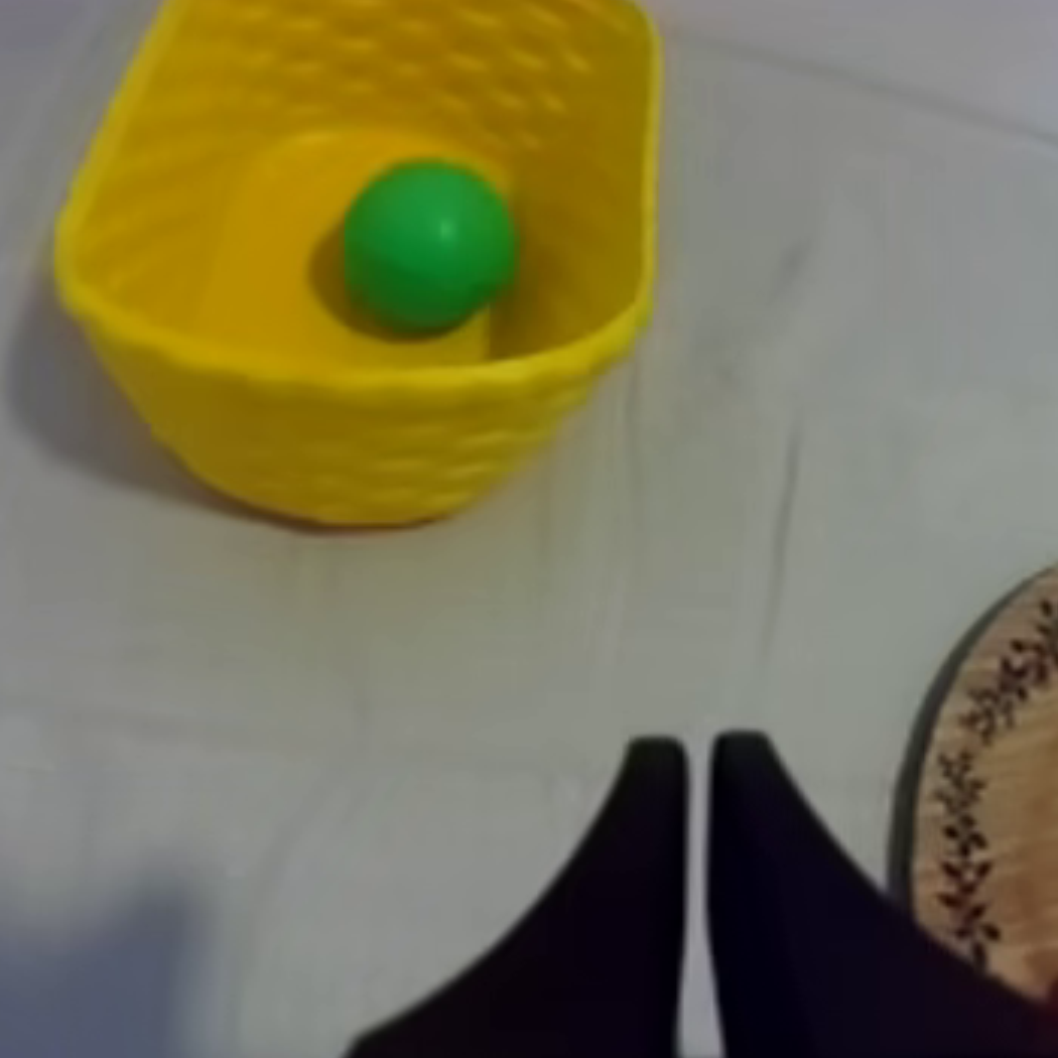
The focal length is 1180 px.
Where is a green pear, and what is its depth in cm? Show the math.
Location: (427, 246)
Opposite edges: (366, 307), (488, 185)
Span in the image = sqrt((488 - 366)^2 + (307 - 185)^2) = 173 px
Actual span: about 6.8 cm
Distance from the camera = focal length * actual span / span in the image = 1180 * 6.8 / 173 = 46.4 cm
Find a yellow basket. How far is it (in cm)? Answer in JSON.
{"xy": [213, 367], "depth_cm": 32.1}
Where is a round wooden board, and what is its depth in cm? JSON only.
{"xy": [1041, 730], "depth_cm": 45.1}
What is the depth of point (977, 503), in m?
0.516
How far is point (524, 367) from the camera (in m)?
0.343
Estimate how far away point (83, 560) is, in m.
0.409
